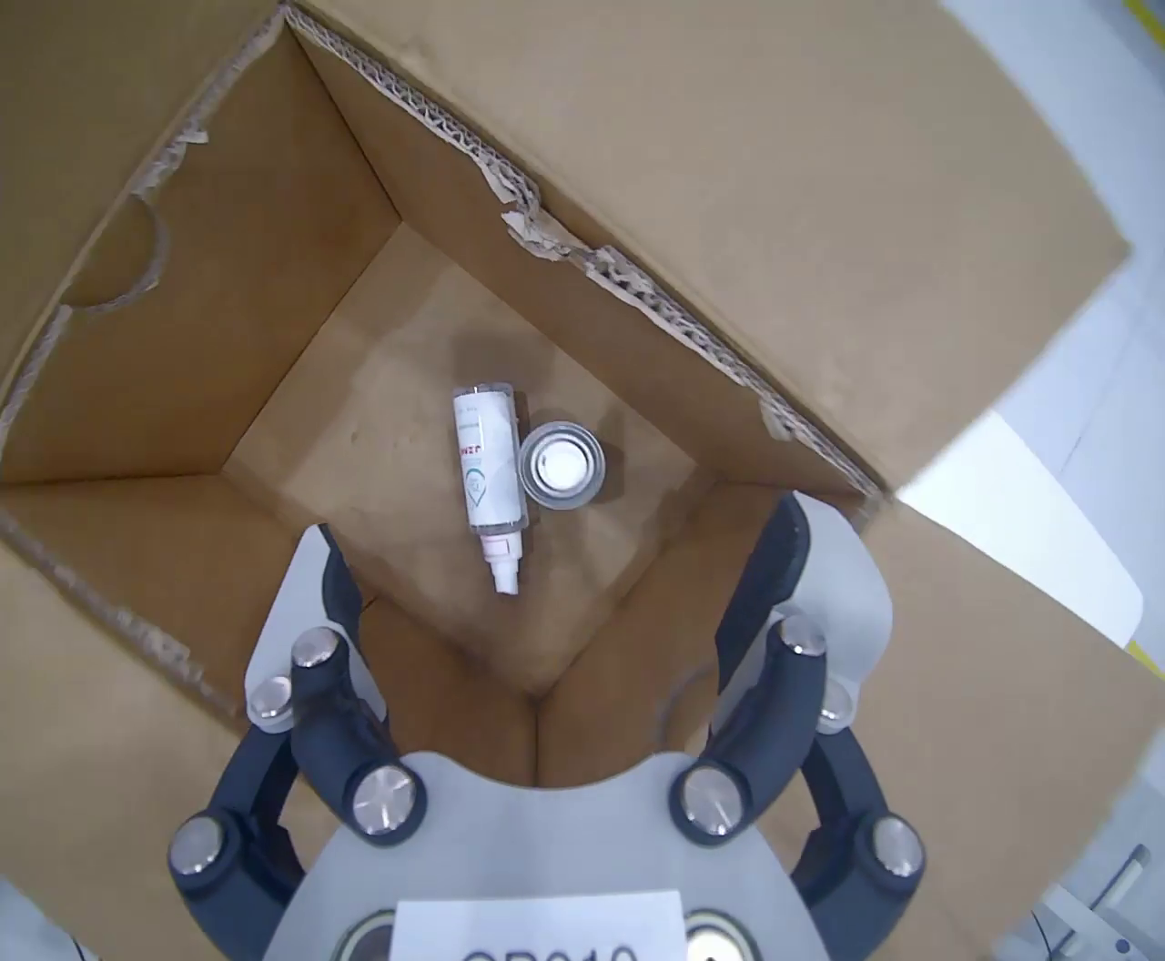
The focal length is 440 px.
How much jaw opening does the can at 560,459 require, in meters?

About 0.042 meters.

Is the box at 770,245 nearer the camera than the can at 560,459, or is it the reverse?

The box.

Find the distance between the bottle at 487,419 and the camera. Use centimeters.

About 27.5 centimeters.

